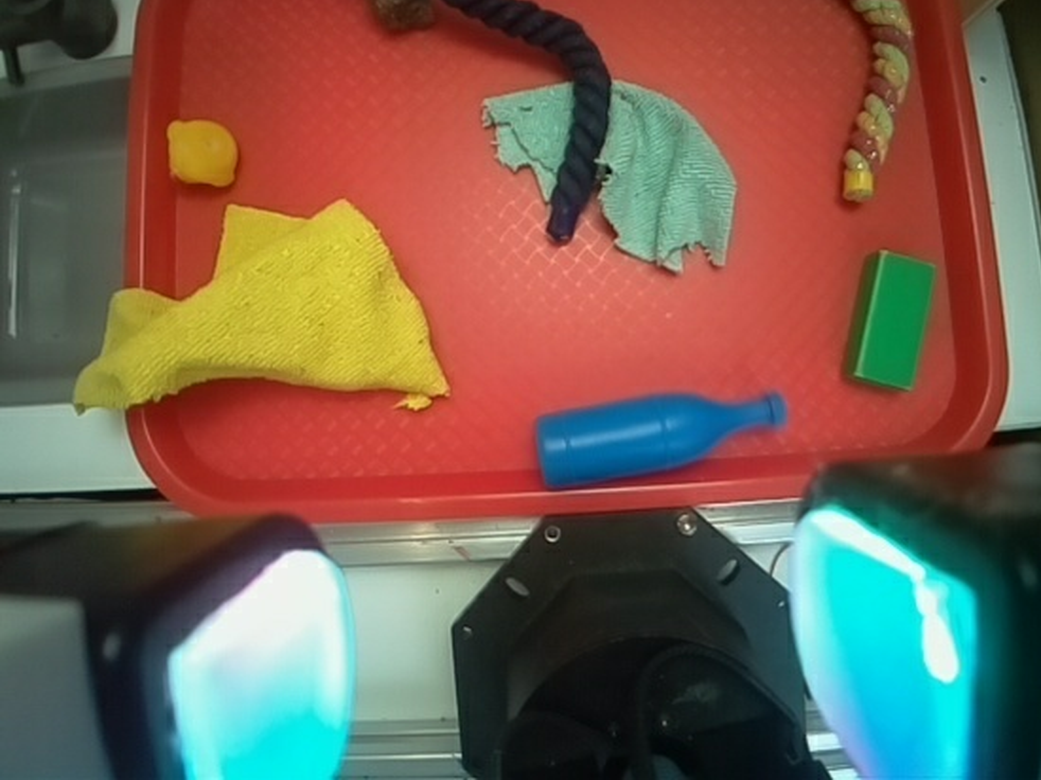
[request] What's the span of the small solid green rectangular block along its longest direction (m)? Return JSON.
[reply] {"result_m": 0.068}
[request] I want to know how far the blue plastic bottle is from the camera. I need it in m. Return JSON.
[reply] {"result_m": 0.285}
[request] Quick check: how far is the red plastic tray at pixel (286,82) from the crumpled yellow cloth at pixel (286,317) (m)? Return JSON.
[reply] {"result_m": 0.133}
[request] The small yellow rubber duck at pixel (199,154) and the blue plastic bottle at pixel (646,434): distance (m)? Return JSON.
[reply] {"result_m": 0.259}
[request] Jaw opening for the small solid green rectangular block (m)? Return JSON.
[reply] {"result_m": 0.038}
